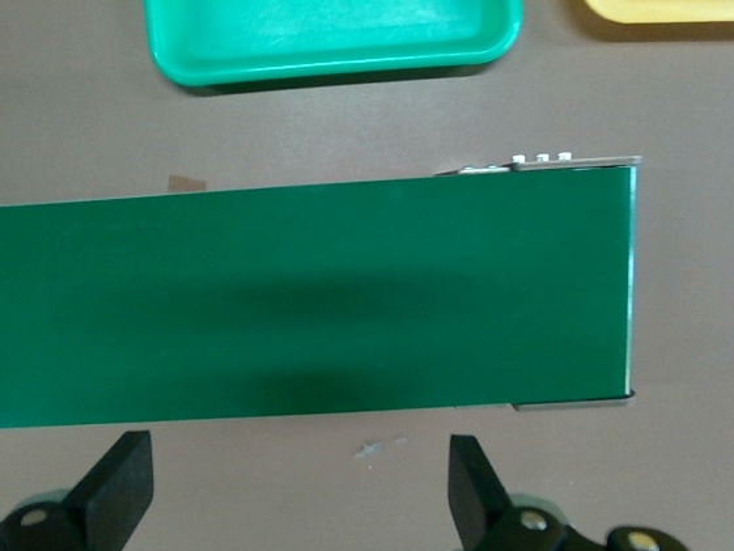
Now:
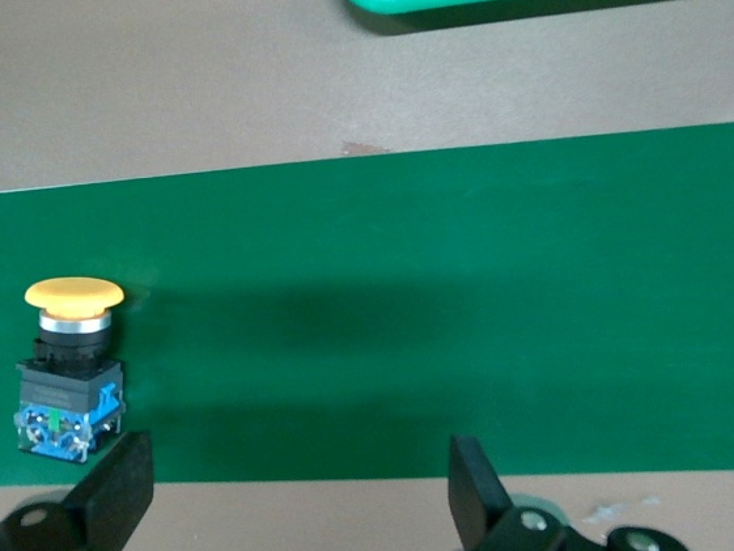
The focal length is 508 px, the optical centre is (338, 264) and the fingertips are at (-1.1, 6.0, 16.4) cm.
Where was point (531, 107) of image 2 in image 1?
[306, 153]
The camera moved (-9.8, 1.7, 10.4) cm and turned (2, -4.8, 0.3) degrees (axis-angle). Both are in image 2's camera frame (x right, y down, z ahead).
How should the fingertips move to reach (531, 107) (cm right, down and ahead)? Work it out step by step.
Match in image 1: (306, 153)
Lens distortion: small
Without the rotation = (306, 153) rotated by (-2, 4.8, -0.3) degrees = (348, 172)
Shift in x = 348 − 531 = -183 px
Pixels from centre = 348 − 338 = 10 px
Depth = (focal length × move right − pixels from centre × move ahead) ÷ shift = (508 × (-9.8) − 10 × 10.4) ÷ (-183) = (-4978.4 − 104) ÷ (-183) = -5082.4 ÷ (-183) = 27.8 cm
Right of the camera = (x − centre x) × depth ÷ focal length = (531 − 338) × 27.8 ÷ 508 = 10.6 cm
Down from the camera = (y − centre y) × depth ÷ focal length = (107 − 264) × 27.8 ÷ 508 = -8.6 cm
From the fingertips = (right, down, depth) − fingertips = (10.6, -8.6, 27.8) − (-1.1, 6.0, 16.4) = (11.7, -14.6, 11.4) cm
Would closing now pinch that exact spot? no
